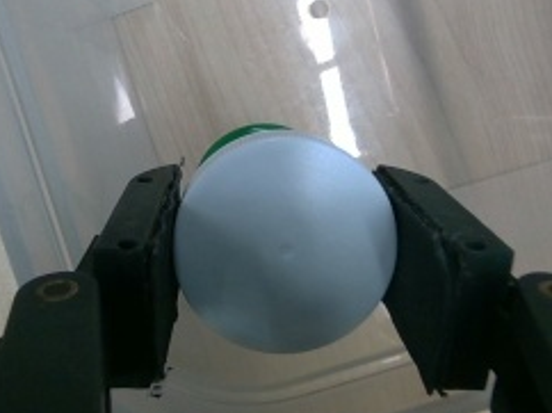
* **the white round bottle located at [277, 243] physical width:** 3.8 centimeters
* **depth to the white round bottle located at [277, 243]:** 8.5 centimeters
